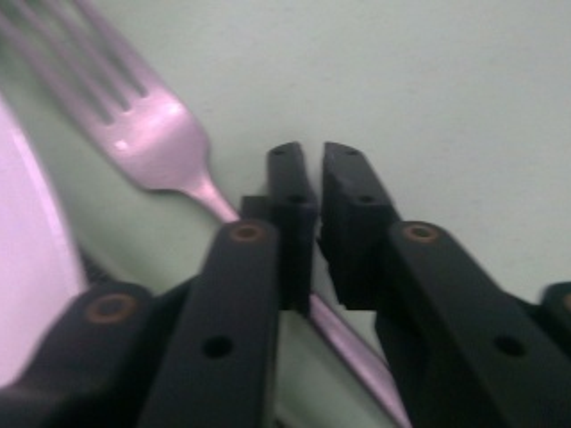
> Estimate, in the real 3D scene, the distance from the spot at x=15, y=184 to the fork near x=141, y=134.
around 0.040m
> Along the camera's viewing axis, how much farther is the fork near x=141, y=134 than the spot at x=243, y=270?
around 0.038m
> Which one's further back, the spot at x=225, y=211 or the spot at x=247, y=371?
the spot at x=225, y=211
